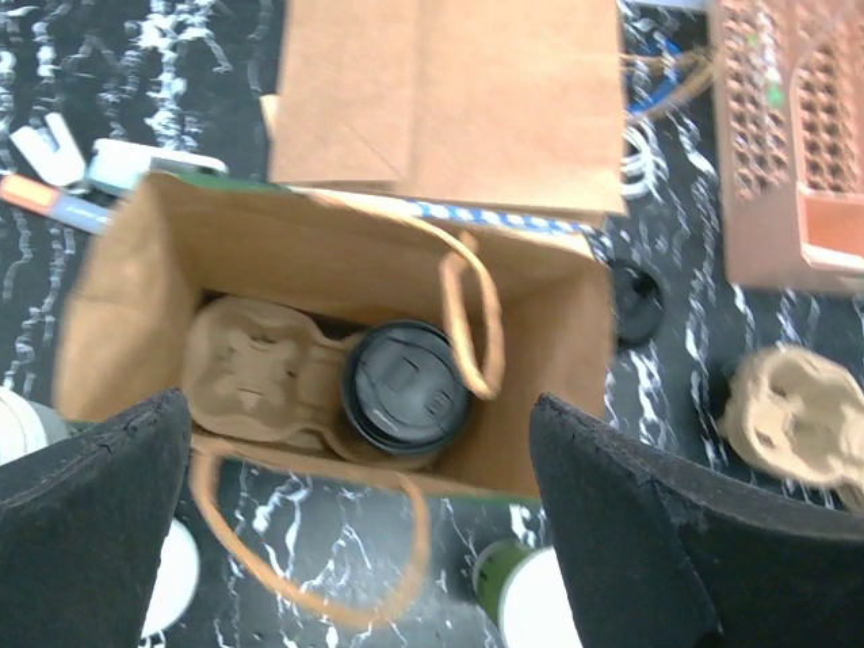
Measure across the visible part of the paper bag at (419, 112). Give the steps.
True span: about 30.9 cm
Edges: (278, 112), (624, 112)
Span in pixels = 624 - 278 = 346 px
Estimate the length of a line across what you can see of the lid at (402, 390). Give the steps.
True span: about 8.4 cm
Edges: (375, 328), (428, 450)
Span in pixels = sqrt((428 - 375)^2 + (450 - 328)^2) = 133 px
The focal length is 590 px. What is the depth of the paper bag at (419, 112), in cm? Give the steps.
Distance from the camera = focal length * true span / span in pixels = 590 * 30.9 / 346 = 52.7 cm
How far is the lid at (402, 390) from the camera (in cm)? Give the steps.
Distance from the camera = focal length * true span / span in pixels = 590 * 8.4 / 133 = 37.3 cm
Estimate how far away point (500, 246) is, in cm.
26.8
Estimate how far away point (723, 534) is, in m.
0.068
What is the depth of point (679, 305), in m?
0.563
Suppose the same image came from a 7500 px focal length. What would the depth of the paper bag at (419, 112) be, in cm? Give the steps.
Distance from the camera = focal length * true span / span in pixels = 7500 * 30.9 / 346 = 669.8 cm
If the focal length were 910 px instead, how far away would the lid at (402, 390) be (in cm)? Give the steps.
Distance from the camera = focal length * true span / span in pixels = 910 * 8.4 / 133 = 57.5 cm
